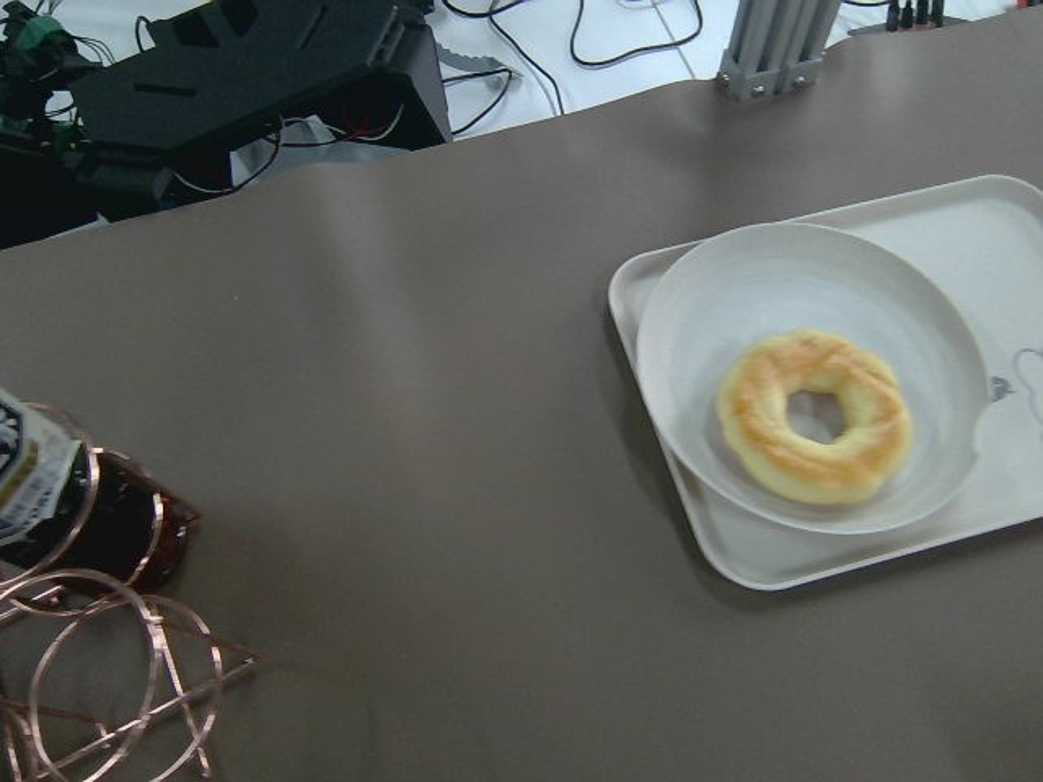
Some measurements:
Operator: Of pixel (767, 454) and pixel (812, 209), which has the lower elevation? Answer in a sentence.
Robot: It's pixel (812, 209).
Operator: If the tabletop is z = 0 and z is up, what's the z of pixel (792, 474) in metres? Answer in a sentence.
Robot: Its height is 0.030 m.
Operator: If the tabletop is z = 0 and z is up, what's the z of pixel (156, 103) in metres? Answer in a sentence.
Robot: It's 0.026 m up.
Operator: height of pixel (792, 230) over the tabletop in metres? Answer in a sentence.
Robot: Its height is 0.024 m.
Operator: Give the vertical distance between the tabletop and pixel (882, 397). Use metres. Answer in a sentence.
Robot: It's 0.032 m up.
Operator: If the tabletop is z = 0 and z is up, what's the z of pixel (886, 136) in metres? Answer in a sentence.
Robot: It's 0.000 m up.
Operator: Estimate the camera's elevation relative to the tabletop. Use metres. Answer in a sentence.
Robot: The camera is at 0.420 m.
